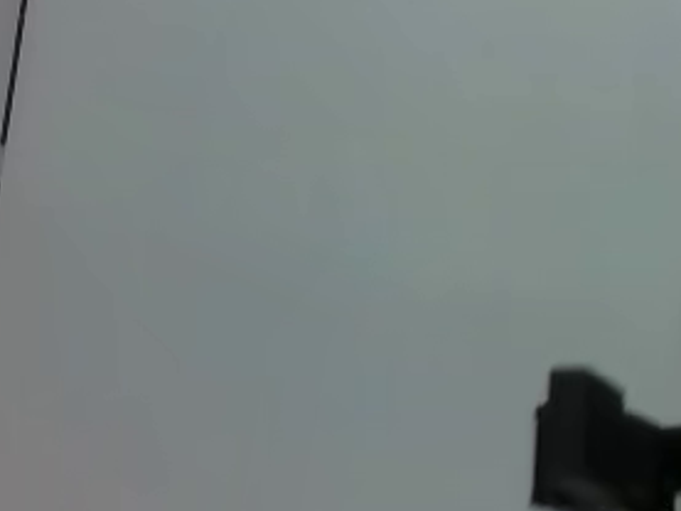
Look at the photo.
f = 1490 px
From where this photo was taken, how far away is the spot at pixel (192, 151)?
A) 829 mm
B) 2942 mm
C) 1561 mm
A
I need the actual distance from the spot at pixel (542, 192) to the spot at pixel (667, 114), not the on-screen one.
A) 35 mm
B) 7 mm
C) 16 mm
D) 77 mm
D
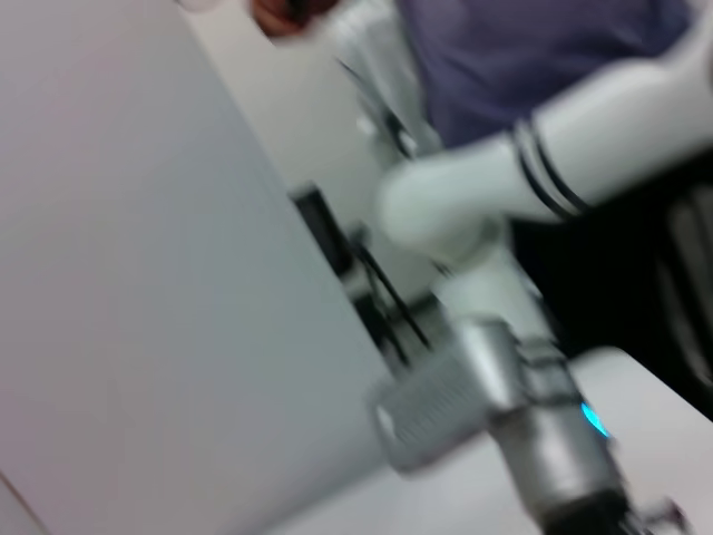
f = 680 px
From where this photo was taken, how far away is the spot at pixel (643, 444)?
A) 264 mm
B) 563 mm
B
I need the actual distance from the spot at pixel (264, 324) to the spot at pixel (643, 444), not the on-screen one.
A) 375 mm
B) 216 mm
A
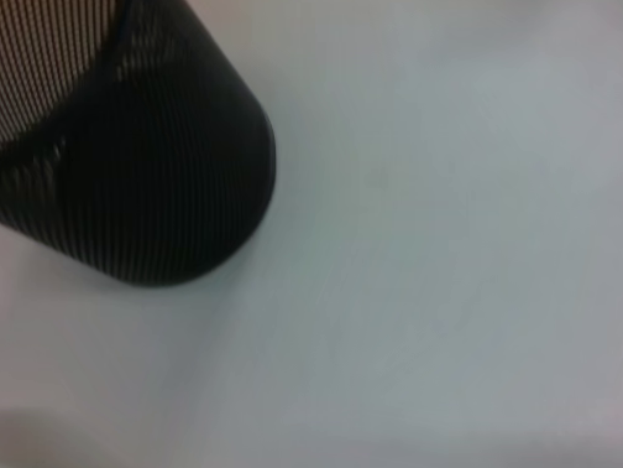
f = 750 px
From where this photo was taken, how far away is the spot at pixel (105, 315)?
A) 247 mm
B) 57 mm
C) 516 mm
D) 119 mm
A
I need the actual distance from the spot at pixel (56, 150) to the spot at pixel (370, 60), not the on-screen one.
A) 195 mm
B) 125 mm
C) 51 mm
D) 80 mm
B
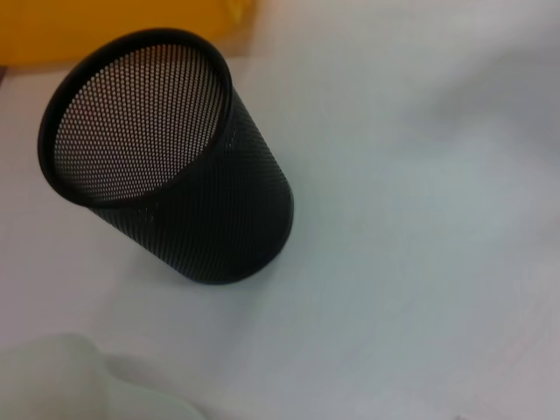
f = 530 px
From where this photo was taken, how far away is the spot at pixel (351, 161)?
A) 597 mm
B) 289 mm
B
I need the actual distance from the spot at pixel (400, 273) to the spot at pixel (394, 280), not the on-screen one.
5 mm
